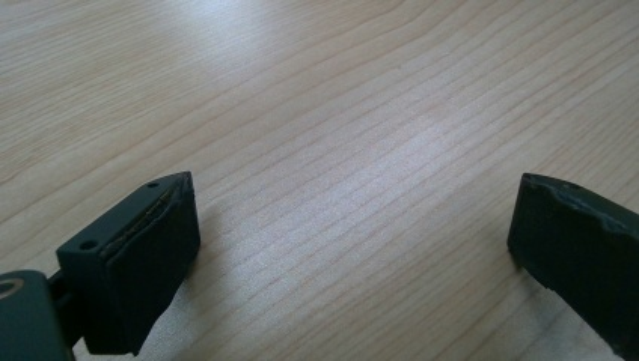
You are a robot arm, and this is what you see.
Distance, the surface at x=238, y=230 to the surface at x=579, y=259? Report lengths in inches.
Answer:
3.2 in
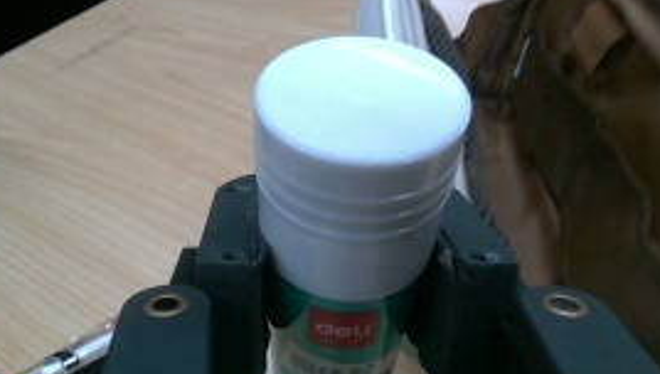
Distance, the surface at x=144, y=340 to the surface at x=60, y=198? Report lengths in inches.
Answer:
10.3 in
